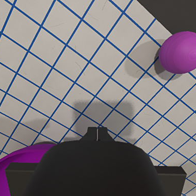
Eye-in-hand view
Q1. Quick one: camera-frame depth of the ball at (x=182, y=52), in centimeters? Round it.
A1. The camera is 12 centimeters from the ball at (x=182, y=52).

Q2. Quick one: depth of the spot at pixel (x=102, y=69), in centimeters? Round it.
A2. The camera is 16 centimeters from the spot at pixel (x=102, y=69).

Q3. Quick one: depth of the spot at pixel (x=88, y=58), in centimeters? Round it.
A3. The camera is 15 centimeters from the spot at pixel (x=88, y=58).

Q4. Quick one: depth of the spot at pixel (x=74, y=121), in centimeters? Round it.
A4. The camera is 18 centimeters from the spot at pixel (x=74, y=121).

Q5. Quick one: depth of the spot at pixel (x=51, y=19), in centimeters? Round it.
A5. The camera is 14 centimeters from the spot at pixel (x=51, y=19).

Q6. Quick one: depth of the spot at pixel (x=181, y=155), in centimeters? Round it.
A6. The camera is 21 centimeters from the spot at pixel (x=181, y=155).

